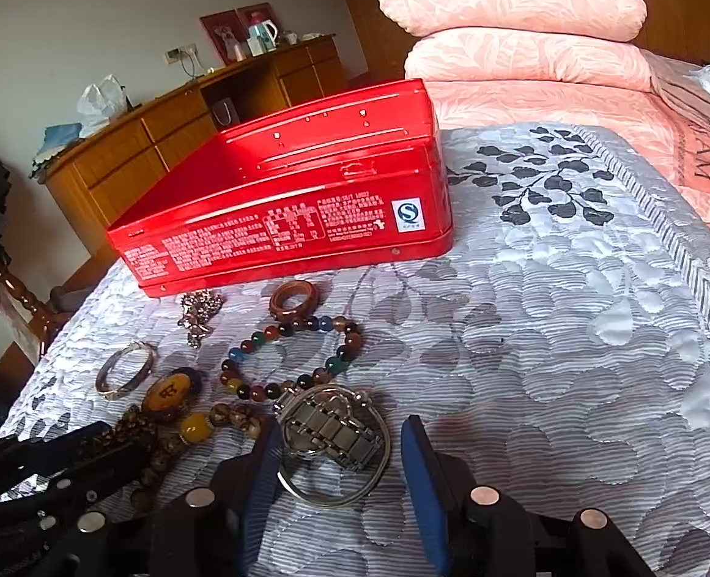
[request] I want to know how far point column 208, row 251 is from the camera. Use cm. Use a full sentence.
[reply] From the viewpoint of this photo, point column 208, row 251 is 23.9 cm away.
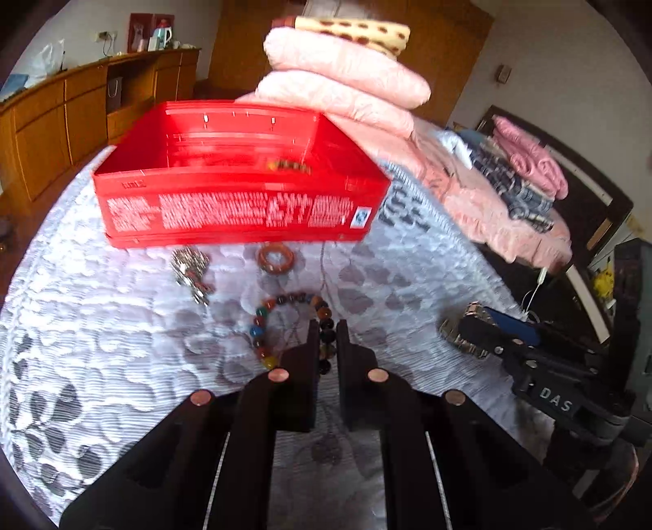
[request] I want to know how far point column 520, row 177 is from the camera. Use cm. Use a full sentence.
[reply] From the viewpoint of this photo, point column 520, row 177 is 78.2 cm away.
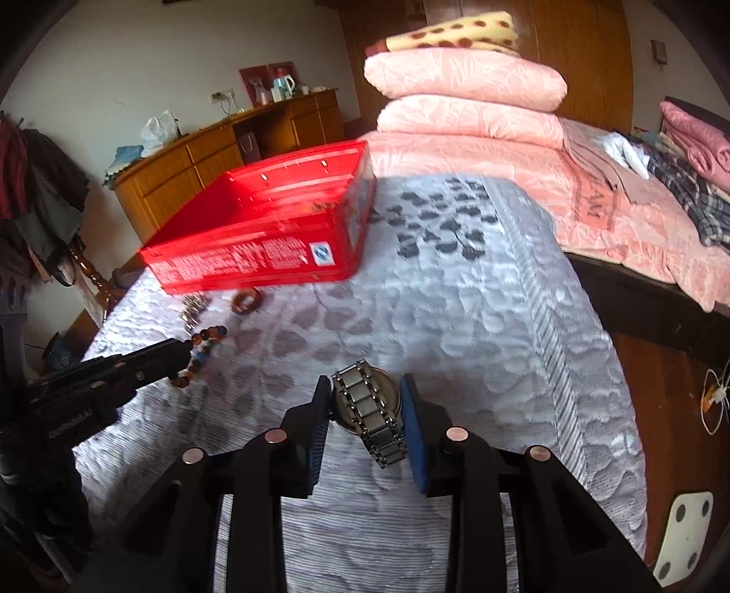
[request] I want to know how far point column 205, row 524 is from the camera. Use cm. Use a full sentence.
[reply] From the viewpoint of this photo, point column 205, row 524 is 4.5 cm away.
